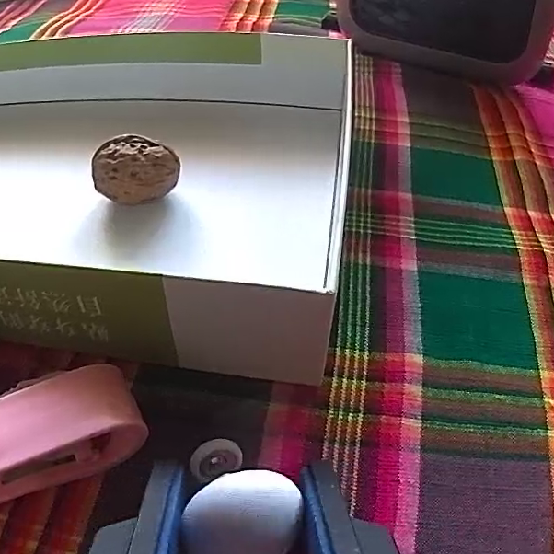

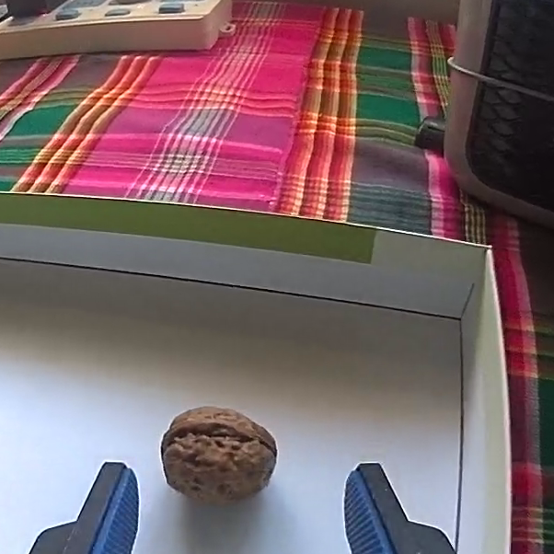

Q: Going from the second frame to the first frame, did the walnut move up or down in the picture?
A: Up.
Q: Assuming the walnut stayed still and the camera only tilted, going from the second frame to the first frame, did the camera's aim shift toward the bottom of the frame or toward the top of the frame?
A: Toward the bottom of the frame.
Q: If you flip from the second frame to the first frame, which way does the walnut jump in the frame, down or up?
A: Up.
